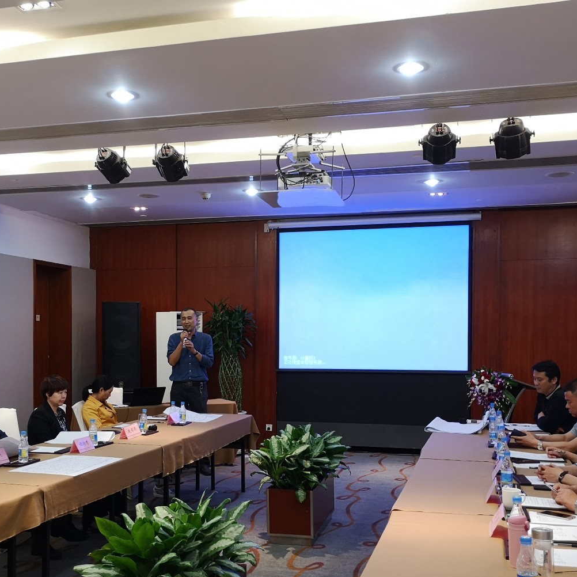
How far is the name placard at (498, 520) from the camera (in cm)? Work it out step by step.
Edges: (500, 505), (495, 536)
Real size ~ 12.2 cm
Apparent size = sqrt((500 - 495)**2 + (536 - 505)**2) = 31 px
Focal length ~ 720 px
Depth = focal length * real size / apparent size = 720 * 12.2 / 31 = 283.4 cm
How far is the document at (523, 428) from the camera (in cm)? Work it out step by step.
Edges: (505, 427), (539, 428)
Real size ~ 28.6 cm
Apparent size = sqrt((539 - 505)**2 + (428 - 427)**2) = 34 px
Depth = focal length * real size / apparent size = 720 * 28.6 / 34 = 605.6 cm
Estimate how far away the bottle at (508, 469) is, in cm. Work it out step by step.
Edges: (506, 451), (506, 486)
Real size ~ 17.7 cm
Apparent size = 486 - 451 = 35 px
Depth = focal length * real size / apparent size = 720 * 17.7 / 35 = 364.1 cm
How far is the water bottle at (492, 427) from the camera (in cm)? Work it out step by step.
Edges: (491, 402), (491, 447)
Real size ~ 33.2 cm
Apparent size = 447 - 402 = 45 px
Depth = focal length * real size / apparent size = 720 * 33.2 / 45 = 531.2 cm
